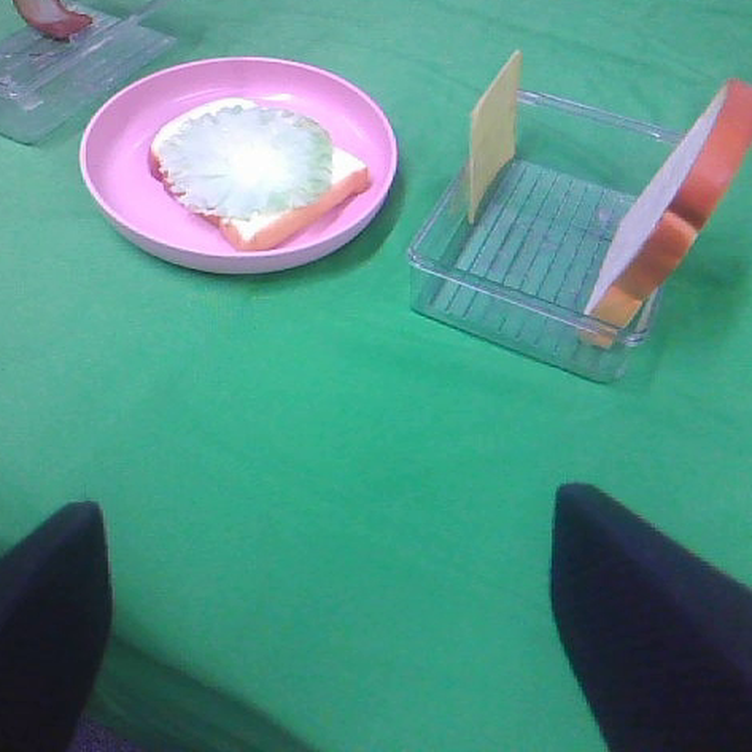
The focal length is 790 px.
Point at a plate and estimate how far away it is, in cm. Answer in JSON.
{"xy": [134, 202], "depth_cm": 51.2}
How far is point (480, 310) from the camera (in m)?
0.465
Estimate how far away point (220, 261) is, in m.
0.461
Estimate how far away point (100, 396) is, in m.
0.423
